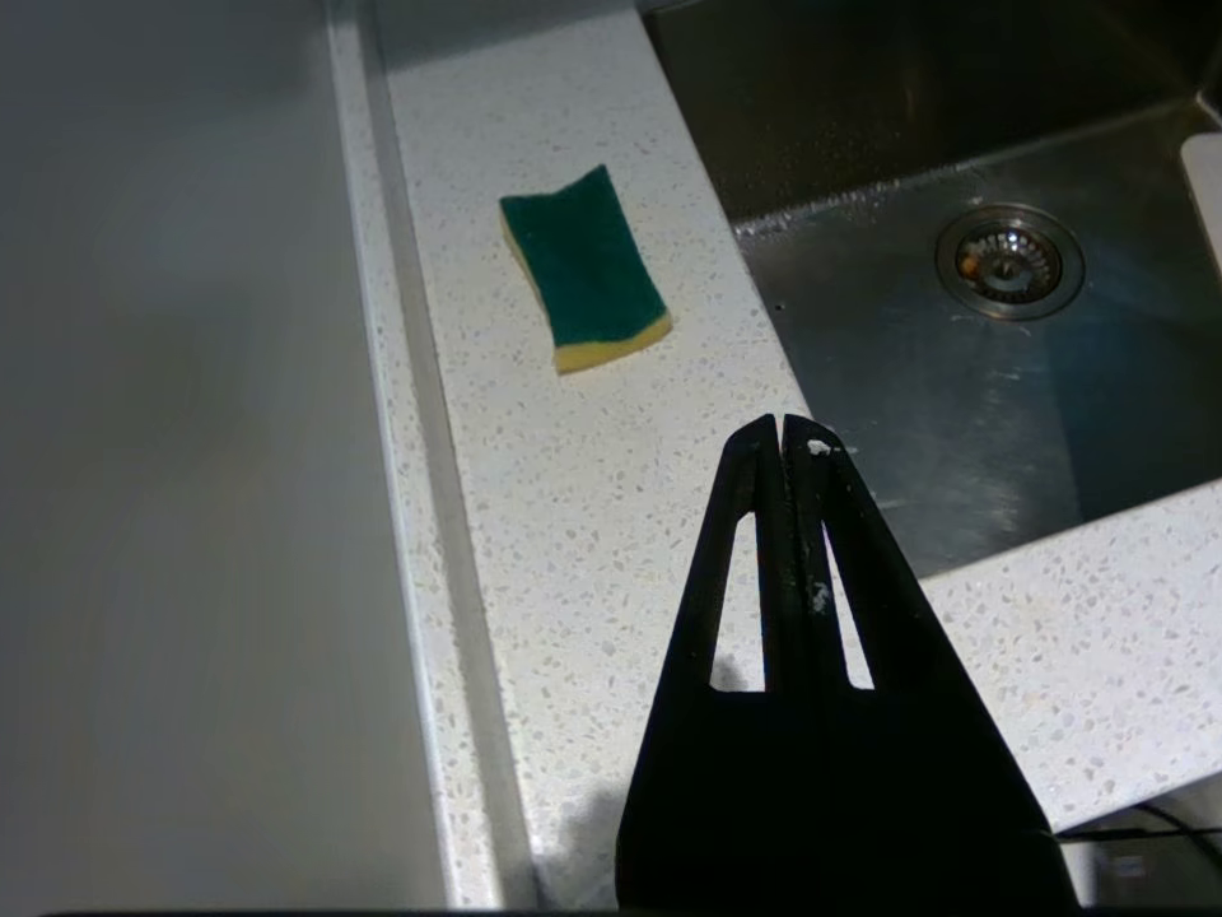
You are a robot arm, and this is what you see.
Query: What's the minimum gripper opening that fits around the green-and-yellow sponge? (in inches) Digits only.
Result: 2.0
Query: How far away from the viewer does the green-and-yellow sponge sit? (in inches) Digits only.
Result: 15.1
